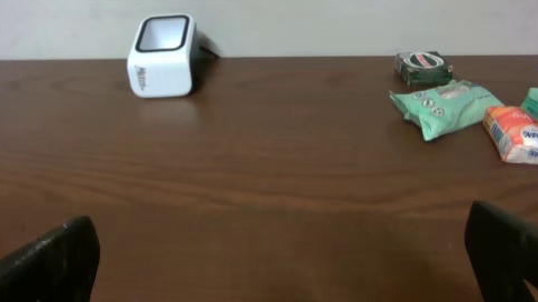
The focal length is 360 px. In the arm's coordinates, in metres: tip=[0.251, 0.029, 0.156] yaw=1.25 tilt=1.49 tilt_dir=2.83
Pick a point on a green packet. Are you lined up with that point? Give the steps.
Green packet: pixel (448, 107)
Going straight down, the gripper lands: below the picture
Gap right in the picture: about 0.182 m
Gap up in the picture: about 0.283 m
Picture right, in the arm's axes = (cos(yaw), sin(yaw)) = (cos(1.25), sin(1.25)) = (0.315, 0.949)
Picture up, in the arm's axes = (-sin(yaw), cos(yaw)) = (-0.949, 0.315)
Move = gap right * picture right + gap up * picture up = 0.182 * (0.315, 0.949) + 0.283 * (-0.949, 0.315) = (-0.211, 0.262) m
New position = tip + move = (0.251, 0.029) + (-0.211, 0.262) = (0.040, 0.291) m
Length of the move = sqrt((-0.211)^2 + 0.262^2) = 0.336 m
Lined up (within 0.02 m)? 0.336 >= 0.02, so no
